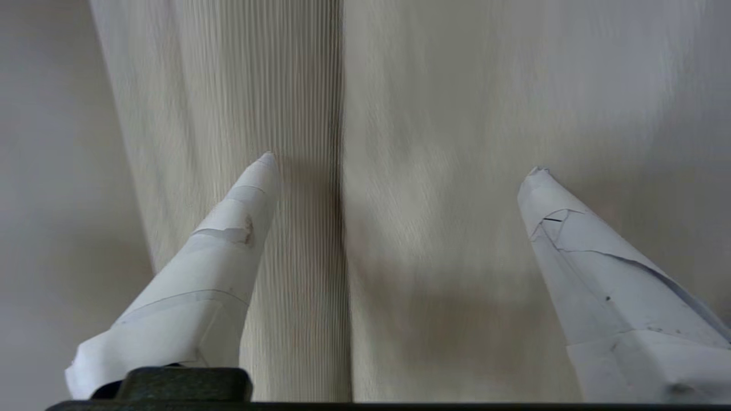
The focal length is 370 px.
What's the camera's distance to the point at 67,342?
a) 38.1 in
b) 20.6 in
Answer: b) 20.6 in
